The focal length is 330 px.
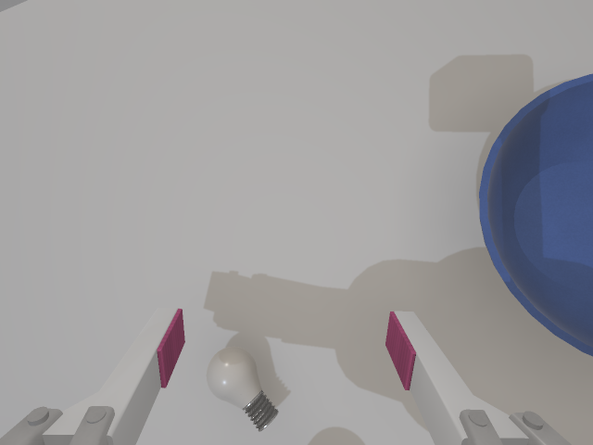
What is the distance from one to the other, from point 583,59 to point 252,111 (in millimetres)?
170

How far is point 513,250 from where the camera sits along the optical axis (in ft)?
0.499

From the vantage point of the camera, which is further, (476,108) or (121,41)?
(121,41)

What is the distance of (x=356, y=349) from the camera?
159mm

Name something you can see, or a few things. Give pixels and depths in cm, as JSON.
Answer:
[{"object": "bulb", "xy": [240, 385], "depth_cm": 14.2}]

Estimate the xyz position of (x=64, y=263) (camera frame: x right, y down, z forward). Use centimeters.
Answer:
(-13.1, 2.3, 18.4)

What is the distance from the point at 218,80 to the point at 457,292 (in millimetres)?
171

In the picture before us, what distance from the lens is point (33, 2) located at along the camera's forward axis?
0.220 metres

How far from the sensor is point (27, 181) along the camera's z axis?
19.6 cm

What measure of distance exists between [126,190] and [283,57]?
11.8 cm

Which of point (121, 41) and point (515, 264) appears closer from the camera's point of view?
point (515, 264)

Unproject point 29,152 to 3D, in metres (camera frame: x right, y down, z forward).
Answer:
(-0.164, -0.043, 0.200)

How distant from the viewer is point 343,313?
0.163m

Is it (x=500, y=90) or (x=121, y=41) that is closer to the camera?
(x=500, y=90)

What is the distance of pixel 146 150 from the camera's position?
19.1 cm

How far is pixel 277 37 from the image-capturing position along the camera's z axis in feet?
0.635

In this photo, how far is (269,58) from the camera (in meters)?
0.192

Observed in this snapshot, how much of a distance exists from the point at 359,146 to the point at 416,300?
0.083 m
